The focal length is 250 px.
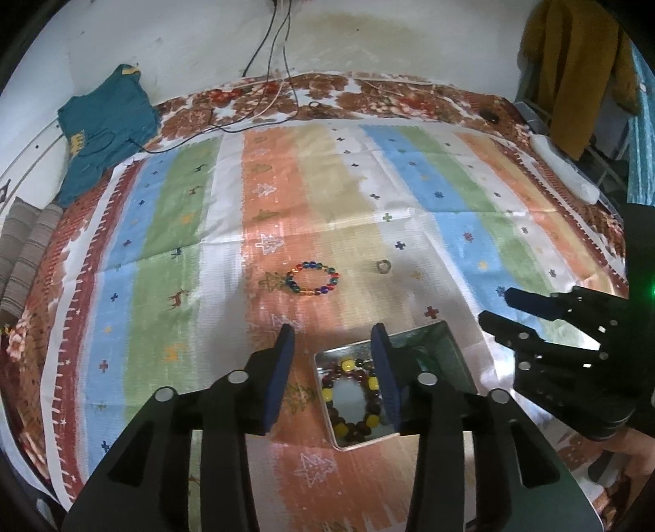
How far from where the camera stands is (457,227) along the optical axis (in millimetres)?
407

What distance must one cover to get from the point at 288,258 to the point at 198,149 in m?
0.43

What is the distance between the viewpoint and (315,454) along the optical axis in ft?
0.66

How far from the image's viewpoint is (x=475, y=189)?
49.4 centimetres

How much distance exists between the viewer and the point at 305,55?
0.69 meters

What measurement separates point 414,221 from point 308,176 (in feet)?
0.71

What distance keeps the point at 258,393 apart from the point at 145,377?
0.895 ft

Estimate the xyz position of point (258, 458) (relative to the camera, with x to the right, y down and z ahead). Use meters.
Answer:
(-0.072, 0.187, 0.189)

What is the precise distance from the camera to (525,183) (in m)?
0.57

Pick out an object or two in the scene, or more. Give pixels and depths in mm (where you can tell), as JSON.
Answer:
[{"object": "tin", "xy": [446, 348], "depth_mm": 235}, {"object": "multicoloured bead bracelet", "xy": [313, 278]}, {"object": "bedspread", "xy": [463, 242], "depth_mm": 390}]

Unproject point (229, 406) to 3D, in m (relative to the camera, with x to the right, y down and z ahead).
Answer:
(-0.030, 0.041, 0.063)

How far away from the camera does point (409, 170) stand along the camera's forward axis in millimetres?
503

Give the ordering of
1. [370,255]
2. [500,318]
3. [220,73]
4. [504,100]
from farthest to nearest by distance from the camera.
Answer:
[504,100]
[220,73]
[370,255]
[500,318]

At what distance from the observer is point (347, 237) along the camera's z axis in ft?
1.24

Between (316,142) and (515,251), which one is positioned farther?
(316,142)

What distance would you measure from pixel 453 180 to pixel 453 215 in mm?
142

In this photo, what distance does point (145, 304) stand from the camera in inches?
11.23
